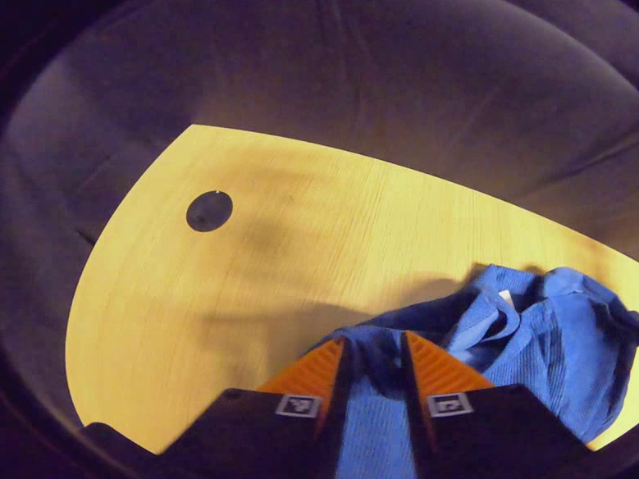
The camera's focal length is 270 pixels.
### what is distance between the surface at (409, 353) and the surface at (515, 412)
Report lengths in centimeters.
6.6 cm

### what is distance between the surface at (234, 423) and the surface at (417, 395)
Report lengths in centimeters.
6.6 cm

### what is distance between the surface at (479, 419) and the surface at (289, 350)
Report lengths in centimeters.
20.7 cm

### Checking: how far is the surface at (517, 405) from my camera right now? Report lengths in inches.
2.0 in

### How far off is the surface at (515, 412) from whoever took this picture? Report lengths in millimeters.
47 mm

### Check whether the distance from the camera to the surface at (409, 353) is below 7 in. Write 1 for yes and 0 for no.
1

